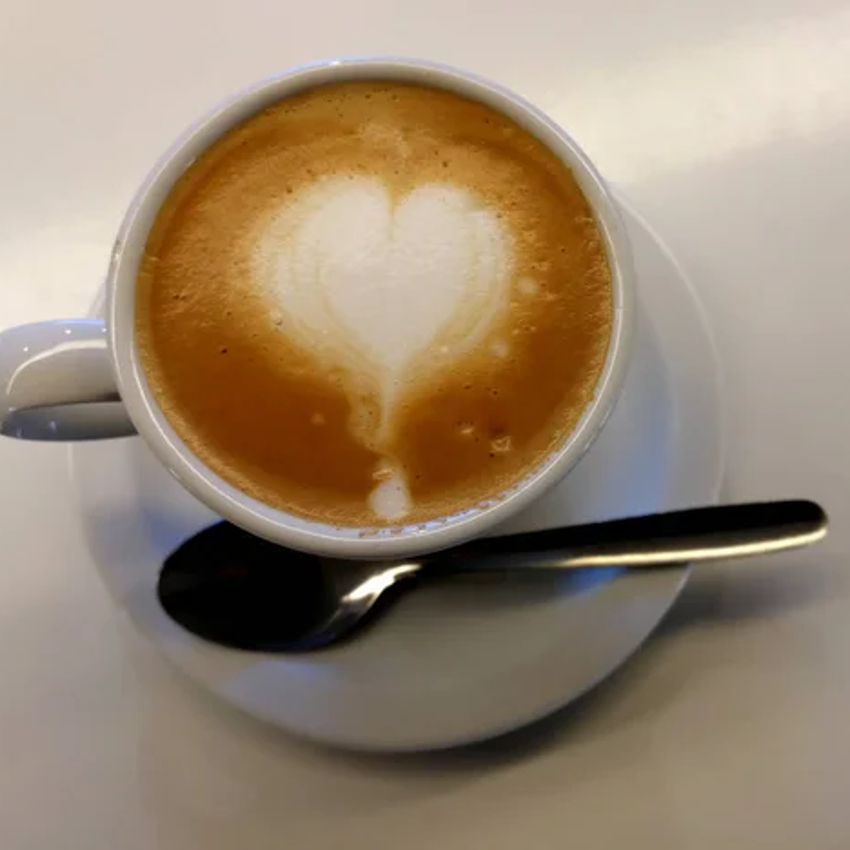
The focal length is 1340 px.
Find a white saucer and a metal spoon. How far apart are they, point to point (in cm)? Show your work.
White saucer: at (464, 620), depth ≈ 27.5 cm
Metal spoon: at (344, 594), depth ≈ 27.4 cm
Offset across the image ≈ 2.5 cm
Depth offset = 27.5 − 27.4 = 0.1 cm
Straight-line distance = √(offset across the image² + depth offset²) = √(2.5² + 0.1²) = 2.5 cm
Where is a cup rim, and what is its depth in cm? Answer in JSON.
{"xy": [291, 522], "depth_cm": 24.9}
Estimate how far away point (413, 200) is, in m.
0.265
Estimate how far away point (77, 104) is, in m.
0.321
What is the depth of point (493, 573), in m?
0.278
